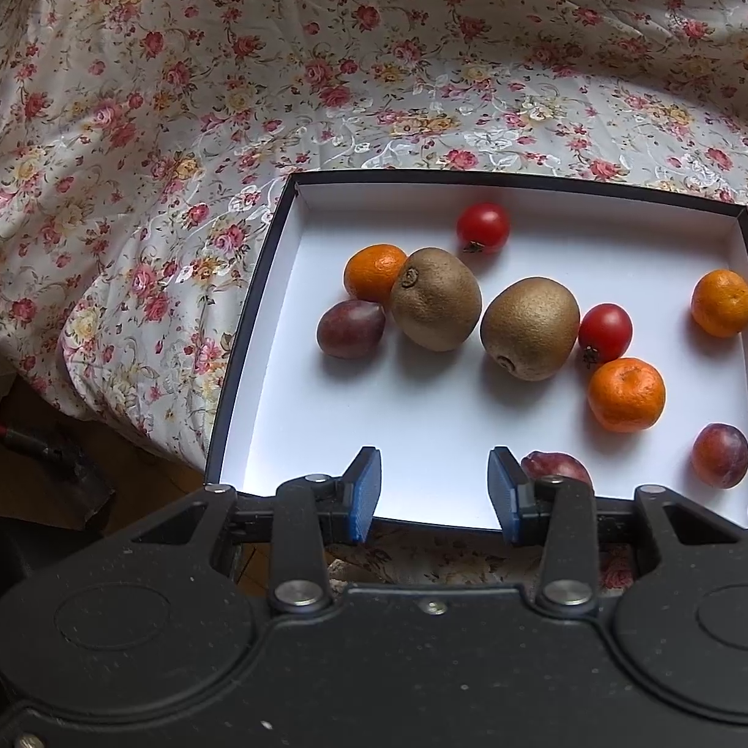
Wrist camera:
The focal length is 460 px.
> If you scanned the image starting at its right edge, which would you reach last, the plum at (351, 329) or the small orange at (721, 307)?
the plum
> If the two vertical halves of the frame changed places, would the small orange at (721, 307) be found to the right of the centre line?
no
> In the camera image, the plum is present on which side of the tomato at (483, 224): left or right?
left
